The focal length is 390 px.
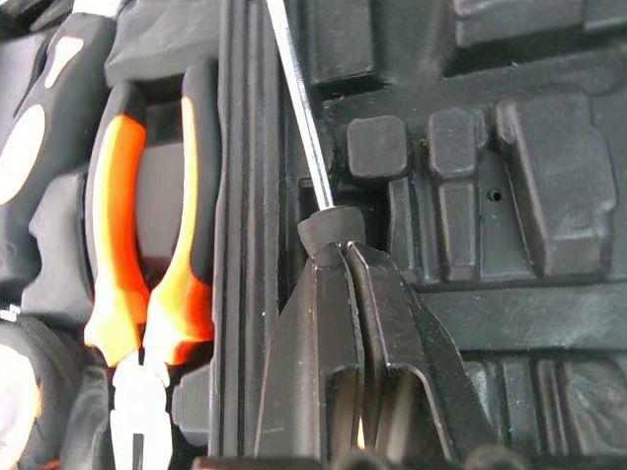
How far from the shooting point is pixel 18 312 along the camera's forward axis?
0.139m

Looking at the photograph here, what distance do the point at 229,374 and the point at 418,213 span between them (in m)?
0.069

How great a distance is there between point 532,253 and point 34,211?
0.166 metres

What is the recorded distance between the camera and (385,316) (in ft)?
0.219

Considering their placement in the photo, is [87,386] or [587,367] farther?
[87,386]

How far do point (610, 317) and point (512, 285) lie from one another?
0.084ft

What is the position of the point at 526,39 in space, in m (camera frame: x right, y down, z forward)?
(0.063, -0.058, 0.114)

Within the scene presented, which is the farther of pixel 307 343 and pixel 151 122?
pixel 151 122

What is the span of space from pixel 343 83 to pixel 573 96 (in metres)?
0.066

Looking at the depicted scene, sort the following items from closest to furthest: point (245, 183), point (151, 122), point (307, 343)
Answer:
point (307, 343)
point (245, 183)
point (151, 122)

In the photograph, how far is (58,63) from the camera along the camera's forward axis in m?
0.152

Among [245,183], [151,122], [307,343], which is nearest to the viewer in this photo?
[307,343]

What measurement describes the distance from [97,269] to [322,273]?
8.7 centimetres

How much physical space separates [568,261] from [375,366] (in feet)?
0.211

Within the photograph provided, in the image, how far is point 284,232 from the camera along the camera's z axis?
0.113 m

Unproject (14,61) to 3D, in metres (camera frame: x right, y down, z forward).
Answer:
(-0.130, -0.076, 0.168)

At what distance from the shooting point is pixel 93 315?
12.3cm

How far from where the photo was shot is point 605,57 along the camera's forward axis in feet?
0.375

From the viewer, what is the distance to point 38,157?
0.143 m

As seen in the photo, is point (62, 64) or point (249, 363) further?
point (62, 64)

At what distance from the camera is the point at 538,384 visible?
0.098 meters

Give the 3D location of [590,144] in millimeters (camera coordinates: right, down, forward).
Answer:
(69, -23, 97)

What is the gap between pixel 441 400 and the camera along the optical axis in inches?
2.21
